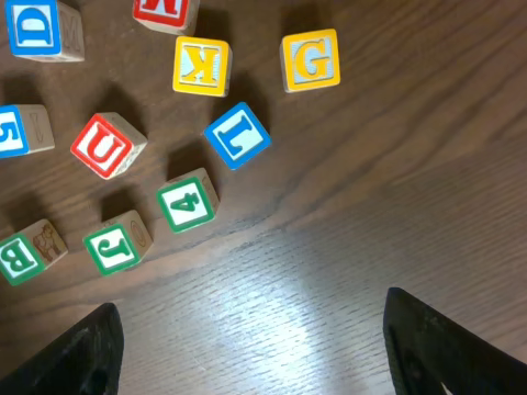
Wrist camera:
If the yellow cube near 307,48 were moved slightly rightward in the frame, would it get farther from the fish-picture cube near 188,201 in the image?
Yes

If a tool sweeps the yellow cube near 307,48 rightward in the camera image, does the yellow cube near 307,48 get closer to the fish-picture cube near 188,201?
No

